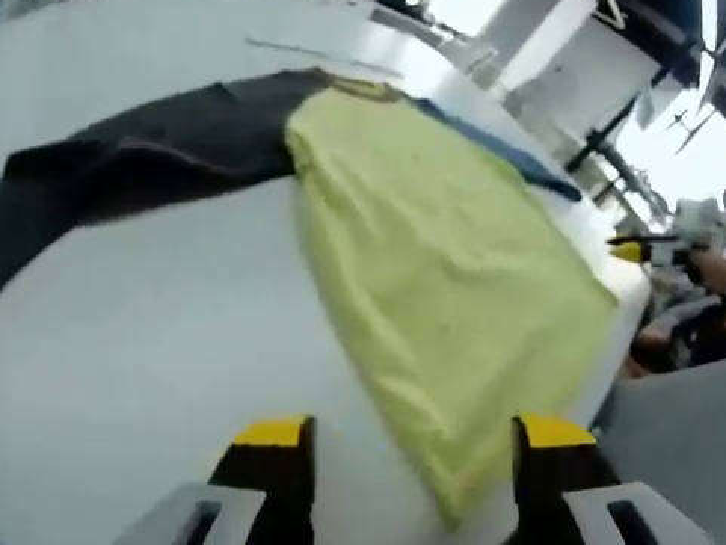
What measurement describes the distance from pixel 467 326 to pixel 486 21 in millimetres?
4918

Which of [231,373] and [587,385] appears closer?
[231,373]

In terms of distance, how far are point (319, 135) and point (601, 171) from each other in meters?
2.12

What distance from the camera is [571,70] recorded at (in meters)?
3.14

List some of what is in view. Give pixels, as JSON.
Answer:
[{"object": "grey mesh chair", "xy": [702, 443]}]

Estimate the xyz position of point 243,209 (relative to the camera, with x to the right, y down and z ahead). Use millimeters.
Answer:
(-70, -37, 177)

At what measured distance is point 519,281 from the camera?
0.25 m

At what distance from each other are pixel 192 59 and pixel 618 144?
1.11 metres

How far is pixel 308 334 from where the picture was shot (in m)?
0.15

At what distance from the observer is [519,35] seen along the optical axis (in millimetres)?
2874

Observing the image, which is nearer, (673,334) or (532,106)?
(673,334)

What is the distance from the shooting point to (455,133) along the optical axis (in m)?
0.40

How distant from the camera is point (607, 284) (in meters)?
0.36

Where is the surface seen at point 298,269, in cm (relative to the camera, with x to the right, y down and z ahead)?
(-3.5, -0.2, 16.8)

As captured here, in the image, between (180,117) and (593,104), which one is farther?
(593,104)

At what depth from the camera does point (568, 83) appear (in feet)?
10.62

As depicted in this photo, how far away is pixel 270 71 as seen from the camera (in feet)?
1.00

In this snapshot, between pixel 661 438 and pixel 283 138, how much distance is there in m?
0.38
